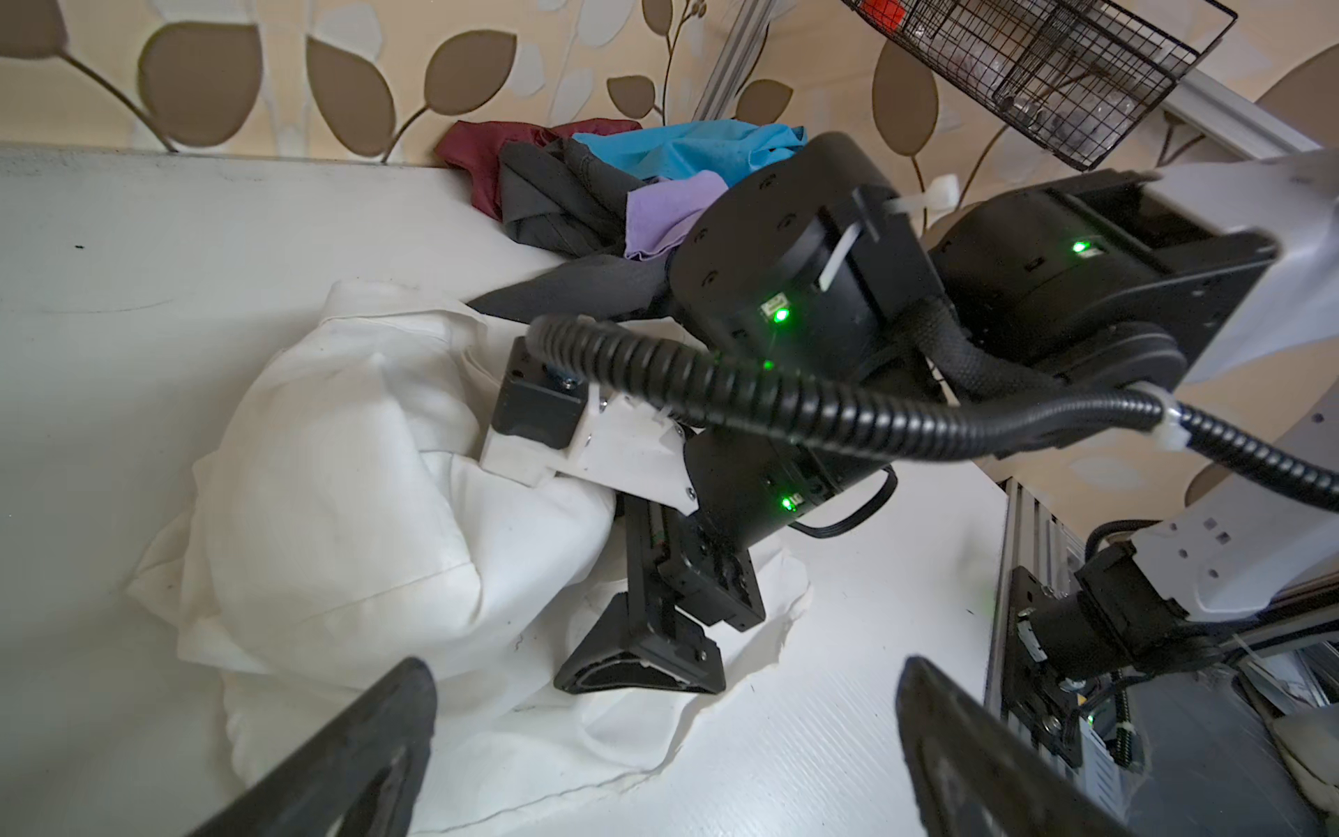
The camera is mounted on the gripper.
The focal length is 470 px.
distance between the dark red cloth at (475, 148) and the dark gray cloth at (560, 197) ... 4.4 inches
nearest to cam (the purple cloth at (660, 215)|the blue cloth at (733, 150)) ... the purple cloth
